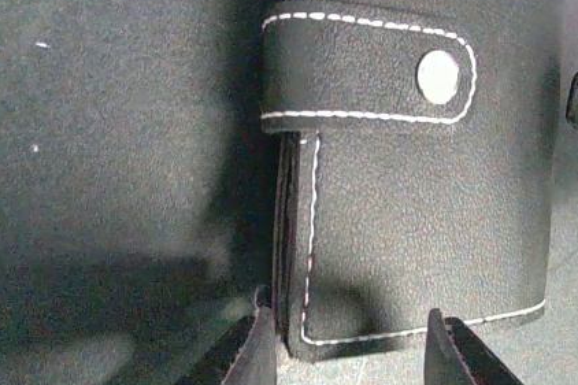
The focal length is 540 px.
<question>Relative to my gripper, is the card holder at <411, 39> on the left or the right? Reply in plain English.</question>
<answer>With the gripper as reference, the card holder at <411, 39> sits to the right.</answer>
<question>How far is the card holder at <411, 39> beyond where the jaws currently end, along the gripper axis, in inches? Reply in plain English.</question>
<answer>The gripper's remaining advance to be level with the card holder at <411, 39> is 1.0 in.</answer>
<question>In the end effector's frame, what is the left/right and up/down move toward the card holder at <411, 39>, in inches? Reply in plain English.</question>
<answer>The alignment correction needed for the card holder at <411, 39> in the tool frame is 0.4 in right and 1.9 in up.</answer>
